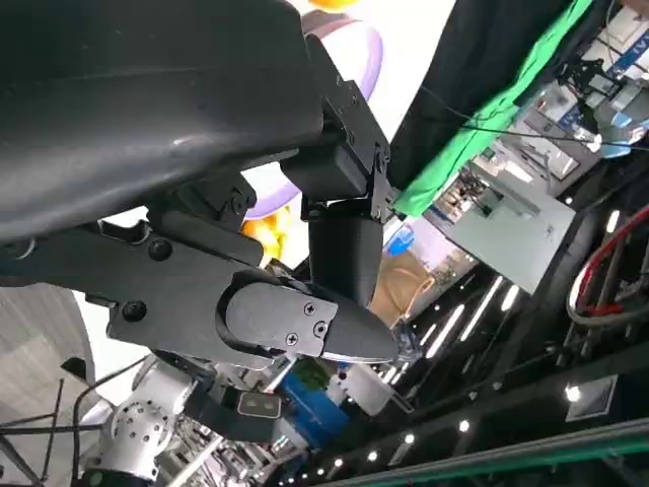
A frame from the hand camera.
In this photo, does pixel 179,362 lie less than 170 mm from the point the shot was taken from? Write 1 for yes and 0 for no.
0
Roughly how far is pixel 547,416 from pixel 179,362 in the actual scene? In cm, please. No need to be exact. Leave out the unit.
346
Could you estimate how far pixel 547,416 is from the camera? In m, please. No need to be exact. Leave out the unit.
3.06
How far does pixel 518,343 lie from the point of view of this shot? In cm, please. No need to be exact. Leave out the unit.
387
